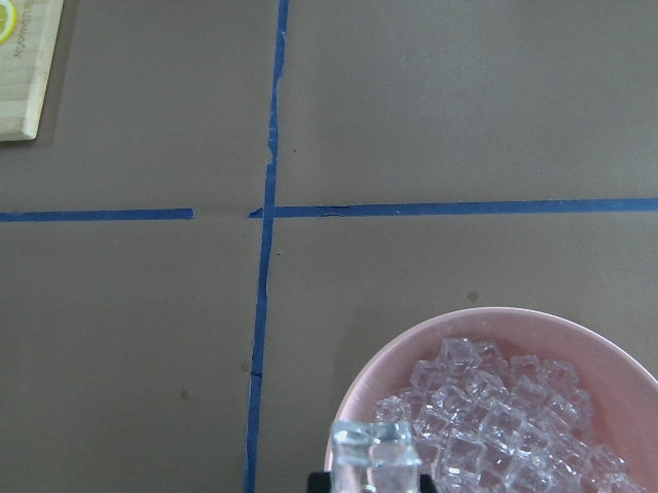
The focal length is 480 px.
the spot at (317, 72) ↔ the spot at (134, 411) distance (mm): 345
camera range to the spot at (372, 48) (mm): 440
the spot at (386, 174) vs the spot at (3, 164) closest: spot at (386, 174)
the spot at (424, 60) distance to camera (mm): 427
